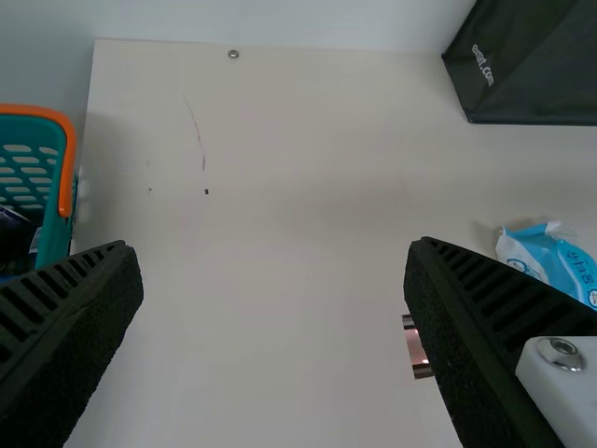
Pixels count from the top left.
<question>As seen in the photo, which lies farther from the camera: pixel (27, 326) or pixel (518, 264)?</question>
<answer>pixel (518, 264)</answer>
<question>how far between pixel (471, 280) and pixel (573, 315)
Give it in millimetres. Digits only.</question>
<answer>22</answer>
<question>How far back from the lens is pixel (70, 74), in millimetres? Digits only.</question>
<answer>488</answer>
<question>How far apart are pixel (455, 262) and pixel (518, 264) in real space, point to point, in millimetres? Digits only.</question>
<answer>341</answer>
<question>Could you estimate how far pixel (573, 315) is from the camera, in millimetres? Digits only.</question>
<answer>76</answer>
